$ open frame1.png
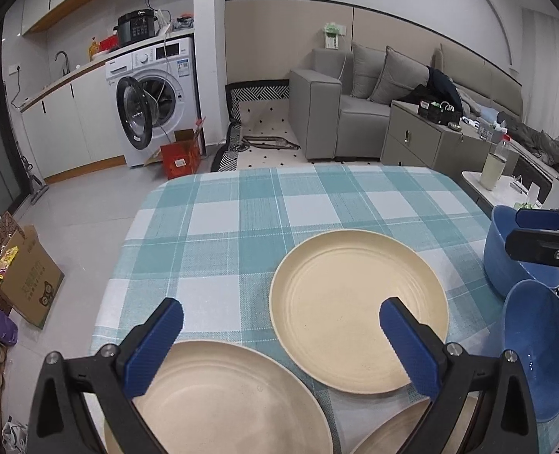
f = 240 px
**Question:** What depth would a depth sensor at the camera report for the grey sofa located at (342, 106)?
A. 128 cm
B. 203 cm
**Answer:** A

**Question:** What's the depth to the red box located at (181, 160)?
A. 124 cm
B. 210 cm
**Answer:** A

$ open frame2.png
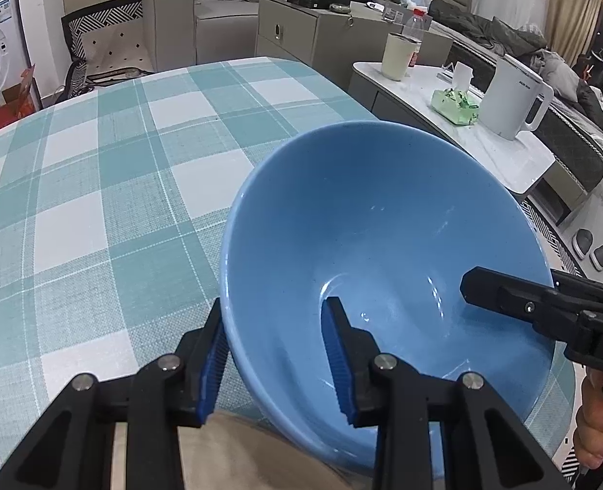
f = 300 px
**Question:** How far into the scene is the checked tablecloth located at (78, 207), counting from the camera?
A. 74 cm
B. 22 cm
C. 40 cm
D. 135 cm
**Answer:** B

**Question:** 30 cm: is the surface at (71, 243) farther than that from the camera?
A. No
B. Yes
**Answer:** A

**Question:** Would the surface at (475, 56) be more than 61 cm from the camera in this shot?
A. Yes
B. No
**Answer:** A

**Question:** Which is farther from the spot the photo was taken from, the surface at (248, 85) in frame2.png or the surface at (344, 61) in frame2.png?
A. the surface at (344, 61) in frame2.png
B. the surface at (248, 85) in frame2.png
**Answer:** A

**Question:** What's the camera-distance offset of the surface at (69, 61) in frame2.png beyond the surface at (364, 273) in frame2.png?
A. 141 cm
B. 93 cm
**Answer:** B

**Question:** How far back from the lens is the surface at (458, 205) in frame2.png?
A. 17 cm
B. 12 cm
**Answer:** A

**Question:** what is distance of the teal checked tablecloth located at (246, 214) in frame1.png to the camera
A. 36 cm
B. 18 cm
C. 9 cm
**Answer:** A

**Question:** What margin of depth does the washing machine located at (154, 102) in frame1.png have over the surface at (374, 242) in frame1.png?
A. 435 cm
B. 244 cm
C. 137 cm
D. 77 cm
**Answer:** D

